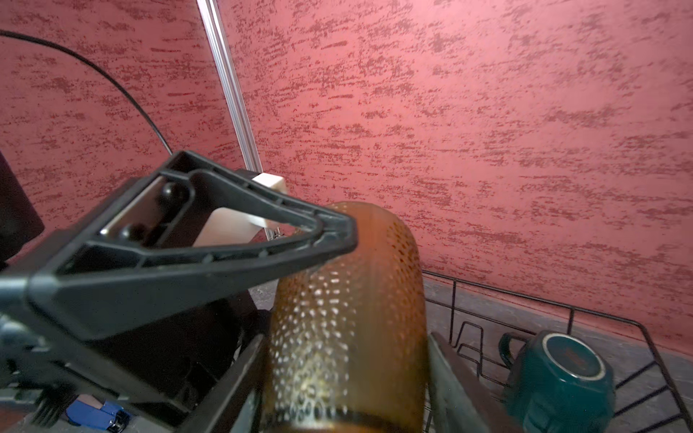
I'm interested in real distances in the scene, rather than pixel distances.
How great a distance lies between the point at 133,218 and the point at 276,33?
608 mm

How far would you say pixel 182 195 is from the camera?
0.089 m

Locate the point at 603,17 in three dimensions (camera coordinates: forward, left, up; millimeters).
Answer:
(282, -304, 210)

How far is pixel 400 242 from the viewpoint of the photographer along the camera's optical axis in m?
0.102

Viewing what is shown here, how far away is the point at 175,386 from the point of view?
0.312 ft

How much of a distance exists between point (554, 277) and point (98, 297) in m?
0.576

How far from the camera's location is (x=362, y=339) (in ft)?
0.246

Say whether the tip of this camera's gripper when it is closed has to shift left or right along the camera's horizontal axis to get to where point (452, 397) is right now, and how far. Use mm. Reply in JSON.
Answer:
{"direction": "right", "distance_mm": 33}

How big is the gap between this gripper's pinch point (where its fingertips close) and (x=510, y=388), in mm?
322

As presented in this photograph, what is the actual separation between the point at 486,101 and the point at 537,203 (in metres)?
0.177

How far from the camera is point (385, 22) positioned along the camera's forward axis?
40.9 cm

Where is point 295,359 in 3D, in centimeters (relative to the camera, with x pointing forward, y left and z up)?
(7.6, 1.4, -4.4)

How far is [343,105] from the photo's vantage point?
20.52 inches

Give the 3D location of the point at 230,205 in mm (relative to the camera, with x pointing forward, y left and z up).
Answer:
(99, 45, 2)

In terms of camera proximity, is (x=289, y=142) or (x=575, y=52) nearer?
(x=575, y=52)

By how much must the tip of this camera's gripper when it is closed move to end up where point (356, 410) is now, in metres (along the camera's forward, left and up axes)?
(-0.028, -0.005, -0.001)

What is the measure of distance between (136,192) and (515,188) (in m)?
0.482

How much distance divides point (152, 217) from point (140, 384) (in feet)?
0.175

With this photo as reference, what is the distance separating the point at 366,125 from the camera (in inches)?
20.02

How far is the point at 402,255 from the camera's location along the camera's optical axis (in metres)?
0.099

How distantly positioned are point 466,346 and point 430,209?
0.238 m

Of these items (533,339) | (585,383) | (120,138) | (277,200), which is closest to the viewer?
(277,200)

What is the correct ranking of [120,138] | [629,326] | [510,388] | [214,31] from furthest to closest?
[214,31] > [120,138] > [629,326] > [510,388]

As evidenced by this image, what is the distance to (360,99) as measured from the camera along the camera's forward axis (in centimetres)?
49.3

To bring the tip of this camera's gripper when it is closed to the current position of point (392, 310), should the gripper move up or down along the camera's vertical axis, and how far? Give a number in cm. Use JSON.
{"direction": "up", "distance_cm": 1.9}

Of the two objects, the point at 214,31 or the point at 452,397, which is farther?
the point at 214,31

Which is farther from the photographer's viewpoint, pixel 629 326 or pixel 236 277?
pixel 629 326
